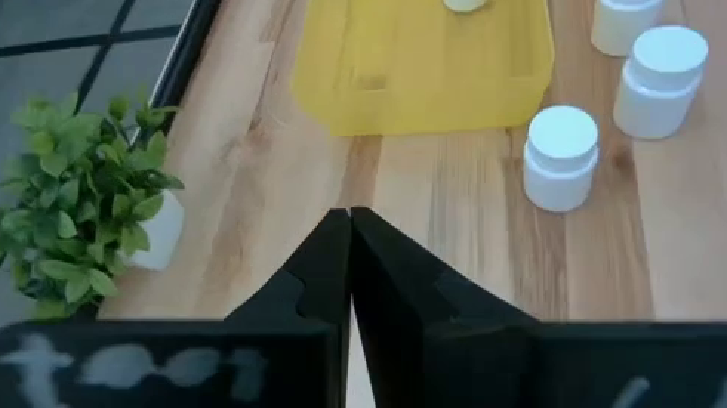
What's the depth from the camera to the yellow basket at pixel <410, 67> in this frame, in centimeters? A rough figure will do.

42 cm

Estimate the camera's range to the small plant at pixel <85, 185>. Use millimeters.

329 mm

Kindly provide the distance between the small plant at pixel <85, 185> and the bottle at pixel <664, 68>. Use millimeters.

368 mm

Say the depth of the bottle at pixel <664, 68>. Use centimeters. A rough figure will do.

27 cm

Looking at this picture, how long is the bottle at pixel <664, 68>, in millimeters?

76 mm

